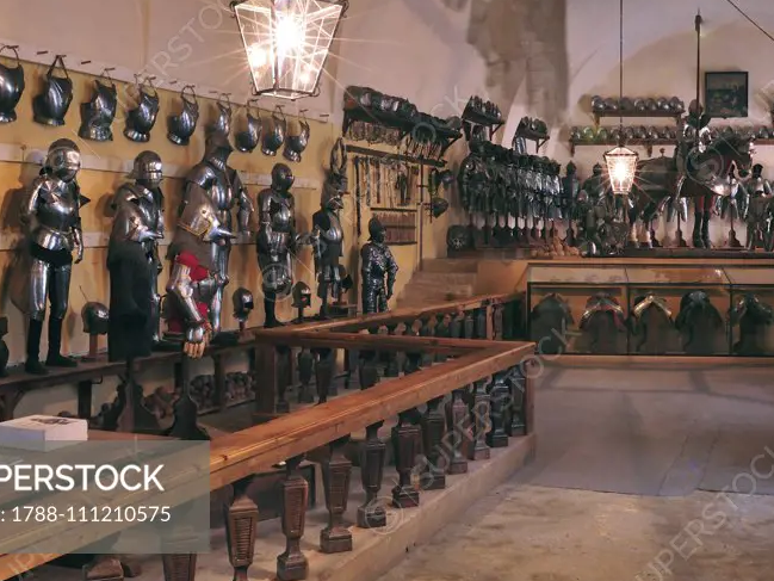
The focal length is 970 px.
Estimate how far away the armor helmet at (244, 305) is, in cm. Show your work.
Edges: (241, 286), (245, 323)
Physical span ≈ 27.2 cm
Apparent span = √((245 − 241)² + (323 − 286)²) = 37 px
Distance = focal length × physical span / apparent span = 970 × 27.2 / 37 = 713.1 cm
